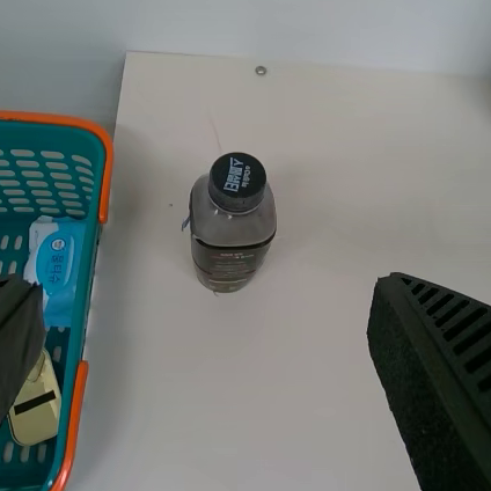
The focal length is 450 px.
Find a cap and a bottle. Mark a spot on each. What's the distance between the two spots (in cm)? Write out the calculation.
Cap: at (239, 173), depth ≈ 31.0 cm
Bottle: at (231, 204), depth ≈ 30.8 cm
Offset in the image plane ≈ 2.2 cm
Depth offset = 31.0 - 30.8 = 0.2 cm
Distance = √(offset in the image plane² + depth offset²) = √(2.2² + 0.2²) = 2.2 cm
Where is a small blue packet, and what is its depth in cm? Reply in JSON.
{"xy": [56, 239], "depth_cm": 55.1}
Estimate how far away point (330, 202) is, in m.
0.502
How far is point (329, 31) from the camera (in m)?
0.539
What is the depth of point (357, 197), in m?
0.507
